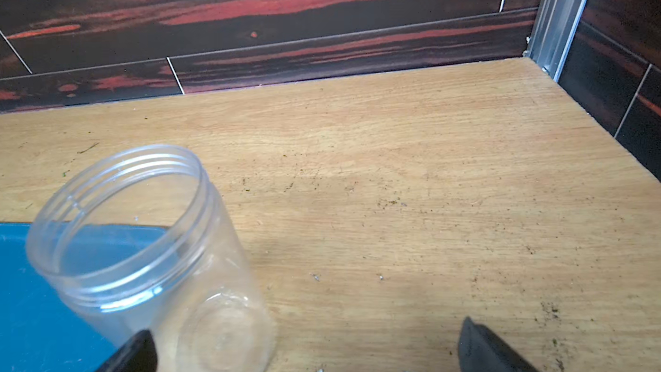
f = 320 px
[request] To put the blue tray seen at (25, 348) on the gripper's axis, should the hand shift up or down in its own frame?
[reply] Down
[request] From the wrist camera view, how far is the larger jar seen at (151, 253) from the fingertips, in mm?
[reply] Around 56 mm
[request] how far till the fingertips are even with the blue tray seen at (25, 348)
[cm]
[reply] Around 7 cm
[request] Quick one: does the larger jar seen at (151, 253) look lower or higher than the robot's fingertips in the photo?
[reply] Higher
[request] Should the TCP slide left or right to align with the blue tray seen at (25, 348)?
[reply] Left
